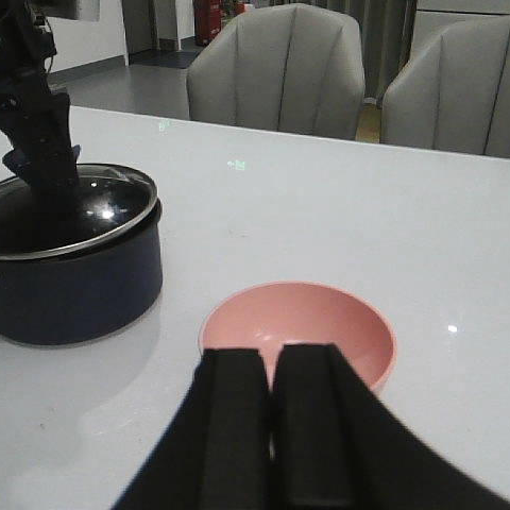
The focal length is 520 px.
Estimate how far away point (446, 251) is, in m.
0.584
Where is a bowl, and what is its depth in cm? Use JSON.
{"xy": [265, 318], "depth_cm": 41.2}
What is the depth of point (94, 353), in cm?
42.9
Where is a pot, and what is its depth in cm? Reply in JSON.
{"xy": [60, 271], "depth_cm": 39.5}
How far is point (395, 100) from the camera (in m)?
1.184
